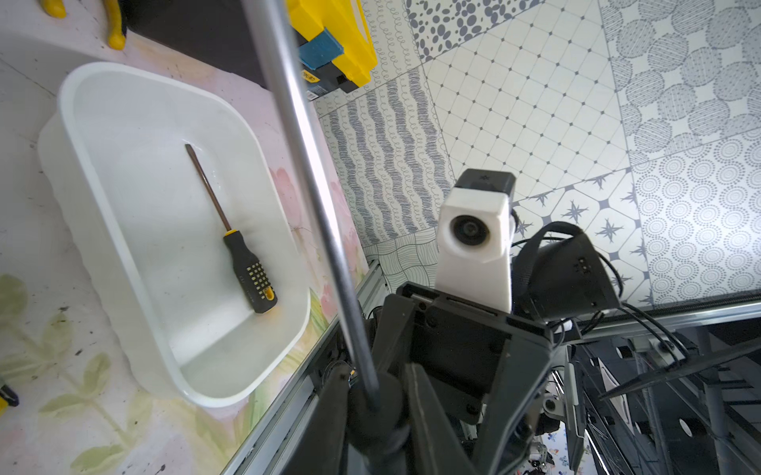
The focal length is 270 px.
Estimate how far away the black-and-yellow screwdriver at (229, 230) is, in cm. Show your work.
Actual span ≈ 19.2 cm
Endpoints: (187, 144), (268, 309)
Span in pixels = √((268 - 187)² + (309 - 144)²) = 184 px
Depth = focal length · actual span / span in pixels = 270 · 19.2 / 184 = 28.2 cm
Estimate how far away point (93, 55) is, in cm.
23.2
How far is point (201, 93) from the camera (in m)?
0.25
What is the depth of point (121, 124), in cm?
23.1
